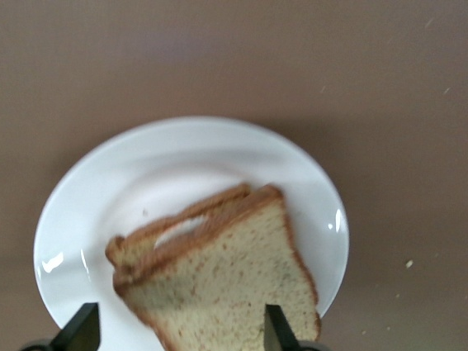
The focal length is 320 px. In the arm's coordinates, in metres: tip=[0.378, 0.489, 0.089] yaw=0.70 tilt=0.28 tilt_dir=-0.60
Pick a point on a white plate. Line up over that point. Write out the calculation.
White plate: pixel (179, 158)
Where the gripper would land: (182, 268)
Offset right in the picture ≈ 0.001 m
Offset up in the picture ≈ 0.063 m
Picture right, in the arm's axes = (cos(yaw), sin(yaw)) = (cos(0.70), sin(0.70)) = (0.765, 0.644)
Picture up, in the arm's axes = (-sin(yaw), cos(yaw)) = (-0.644, 0.765)
Move = offset right × picture right + offset up × picture up = 0.001 × (0.765, 0.644) + 0.063 × (-0.644, 0.765) = (-0.040, 0.049) m
Target = tip + move = (0.378, 0.489) + (-0.040, 0.049) = (0.338, 0.538) m
Distance to move = √((-0.040)² + 0.049²) = 0.063 m
Lined up already (within 0.02 m)? 0.063 ≥ 0.02, so no
